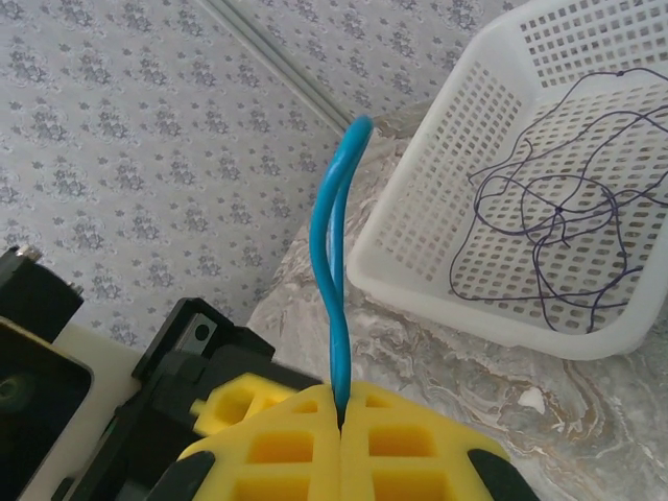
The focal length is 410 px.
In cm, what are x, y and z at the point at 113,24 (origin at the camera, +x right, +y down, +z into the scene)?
(-35.8, -36.5, 65.1)

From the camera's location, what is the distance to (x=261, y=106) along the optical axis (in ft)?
2.621

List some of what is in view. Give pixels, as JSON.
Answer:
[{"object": "blue cable", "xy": [336, 313]}, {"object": "dark cable", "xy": [558, 208]}]

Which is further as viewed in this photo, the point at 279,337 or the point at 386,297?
the point at 279,337

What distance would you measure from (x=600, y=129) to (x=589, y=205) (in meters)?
0.090

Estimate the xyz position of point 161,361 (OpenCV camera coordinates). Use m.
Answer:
(-0.059, 0.038, 0.138)

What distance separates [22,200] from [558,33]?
2.406 ft

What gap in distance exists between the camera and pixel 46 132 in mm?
609

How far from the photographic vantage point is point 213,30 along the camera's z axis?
73.9 cm

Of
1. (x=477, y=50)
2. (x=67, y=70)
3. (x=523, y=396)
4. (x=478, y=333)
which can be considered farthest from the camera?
(x=67, y=70)

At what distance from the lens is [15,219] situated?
1.949 ft

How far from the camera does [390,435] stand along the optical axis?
0.234 feet

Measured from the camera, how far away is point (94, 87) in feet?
2.102

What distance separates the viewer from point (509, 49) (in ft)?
1.495

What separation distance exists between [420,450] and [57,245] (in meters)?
0.712

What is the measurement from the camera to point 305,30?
0.714 m

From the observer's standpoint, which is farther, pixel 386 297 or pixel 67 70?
pixel 67 70

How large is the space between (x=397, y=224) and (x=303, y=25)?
47.7cm
